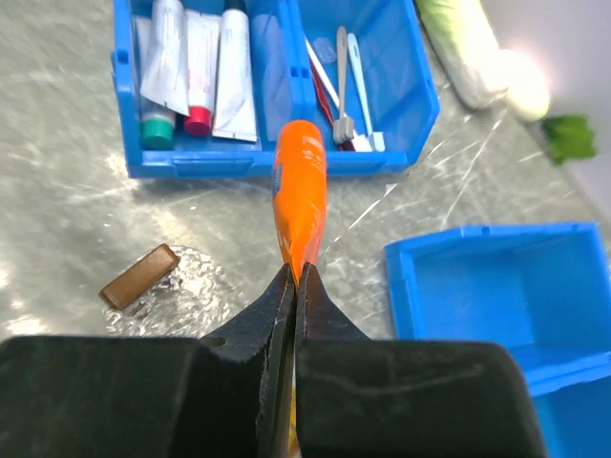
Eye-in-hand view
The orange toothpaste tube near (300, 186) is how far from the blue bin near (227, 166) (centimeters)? 22cm.
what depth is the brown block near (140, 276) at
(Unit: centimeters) 28cm.
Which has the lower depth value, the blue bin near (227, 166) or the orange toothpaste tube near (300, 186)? The orange toothpaste tube.
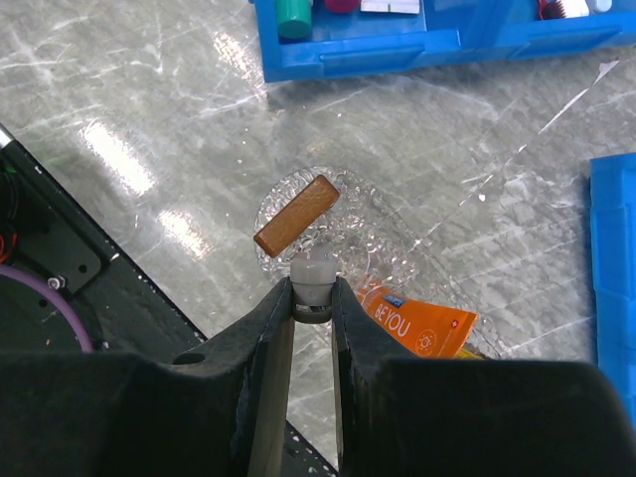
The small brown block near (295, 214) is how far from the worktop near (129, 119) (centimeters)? 17cm.
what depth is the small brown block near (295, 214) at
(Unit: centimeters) 24cm.
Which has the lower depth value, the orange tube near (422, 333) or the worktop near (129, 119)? The orange tube.
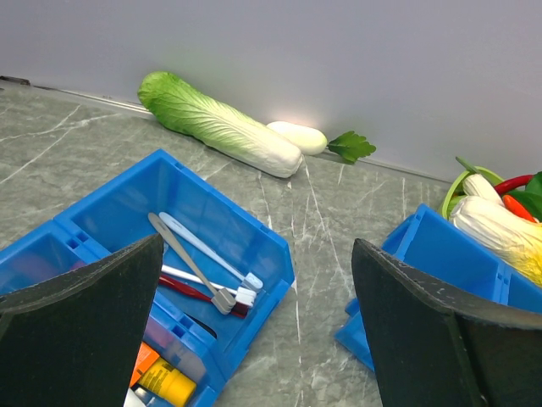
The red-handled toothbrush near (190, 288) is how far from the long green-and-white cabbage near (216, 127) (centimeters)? 27cm.
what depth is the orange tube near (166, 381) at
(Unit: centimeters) 35cm.
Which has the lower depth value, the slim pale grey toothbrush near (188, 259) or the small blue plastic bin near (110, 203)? The small blue plastic bin.
